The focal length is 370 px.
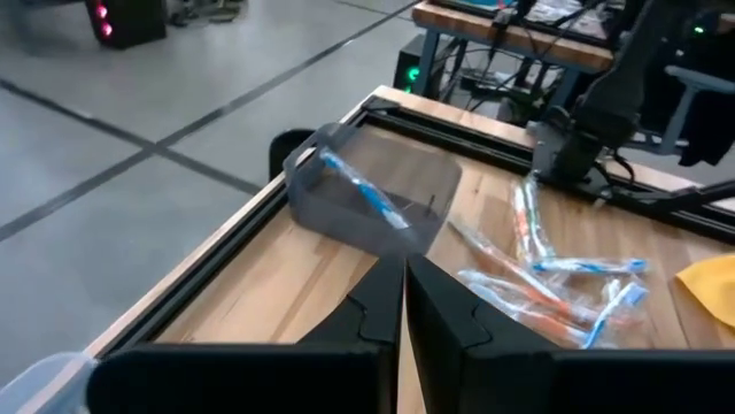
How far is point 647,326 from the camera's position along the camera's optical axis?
428 mm

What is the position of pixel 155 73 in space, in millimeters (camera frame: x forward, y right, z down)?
(2686, -1560, -997)

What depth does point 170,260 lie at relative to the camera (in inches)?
57.45

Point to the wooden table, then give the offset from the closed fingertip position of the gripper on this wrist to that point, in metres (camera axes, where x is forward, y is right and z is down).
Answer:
(287,286), offset (0.288, -0.098, 0.063)

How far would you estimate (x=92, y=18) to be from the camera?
2.753 meters

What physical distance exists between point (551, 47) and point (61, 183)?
2224 millimetres

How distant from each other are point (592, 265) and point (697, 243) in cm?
23.5

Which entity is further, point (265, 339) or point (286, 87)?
point (286, 87)

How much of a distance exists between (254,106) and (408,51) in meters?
1.095

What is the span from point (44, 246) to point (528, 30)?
6.953 ft

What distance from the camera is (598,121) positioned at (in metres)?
0.541

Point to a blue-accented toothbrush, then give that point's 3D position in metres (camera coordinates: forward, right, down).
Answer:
[370, 194], at (0.487, 0.001, -0.020)

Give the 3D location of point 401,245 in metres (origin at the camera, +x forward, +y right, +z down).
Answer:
(0.426, 0.036, 0.040)

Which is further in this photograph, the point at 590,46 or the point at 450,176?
the point at 590,46

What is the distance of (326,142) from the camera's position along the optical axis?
0.516m

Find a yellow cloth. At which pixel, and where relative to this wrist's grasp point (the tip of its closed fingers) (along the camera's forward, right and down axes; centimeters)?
(710, 280), offset (36.6, 43.0, 7.1)

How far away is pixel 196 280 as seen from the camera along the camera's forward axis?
1.218 ft

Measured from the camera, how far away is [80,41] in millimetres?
2869

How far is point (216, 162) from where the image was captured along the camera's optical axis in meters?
1.986

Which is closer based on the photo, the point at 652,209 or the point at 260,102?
the point at 652,209
